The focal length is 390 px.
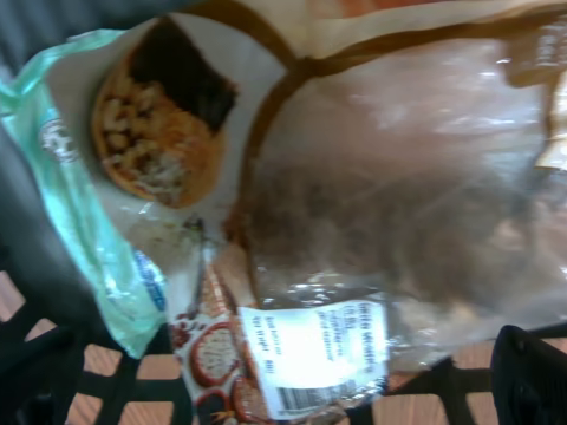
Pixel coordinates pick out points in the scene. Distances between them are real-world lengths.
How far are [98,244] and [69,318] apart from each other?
61 mm

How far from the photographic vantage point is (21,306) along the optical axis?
0.160 metres

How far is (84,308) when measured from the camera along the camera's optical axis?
17.0cm

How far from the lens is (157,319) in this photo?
5.96 inches

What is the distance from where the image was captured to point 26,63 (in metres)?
0.127

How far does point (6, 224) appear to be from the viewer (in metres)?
0.148

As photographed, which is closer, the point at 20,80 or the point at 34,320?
the point at 20,80

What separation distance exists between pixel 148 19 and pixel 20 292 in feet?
0.412

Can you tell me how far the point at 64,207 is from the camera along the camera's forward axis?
12.9 centimetres

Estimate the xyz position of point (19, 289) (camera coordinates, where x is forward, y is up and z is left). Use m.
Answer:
(0.160, -0.033, 0.114)

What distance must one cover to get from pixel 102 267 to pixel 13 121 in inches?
2.23

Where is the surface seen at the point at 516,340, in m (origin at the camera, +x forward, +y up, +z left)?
(0.084, -0.028, -0.050)

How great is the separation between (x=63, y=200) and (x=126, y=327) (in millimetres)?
58

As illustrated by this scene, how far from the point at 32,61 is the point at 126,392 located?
0.460 feet

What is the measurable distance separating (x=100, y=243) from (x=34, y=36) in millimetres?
73

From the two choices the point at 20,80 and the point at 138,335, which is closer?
the point at 20,80

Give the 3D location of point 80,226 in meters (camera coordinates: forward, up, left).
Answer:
(0.131, -0.005, 0.071)

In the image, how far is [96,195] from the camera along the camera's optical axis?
0.125 meters

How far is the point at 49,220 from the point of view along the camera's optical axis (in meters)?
0.149

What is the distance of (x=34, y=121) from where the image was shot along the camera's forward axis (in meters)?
0.120
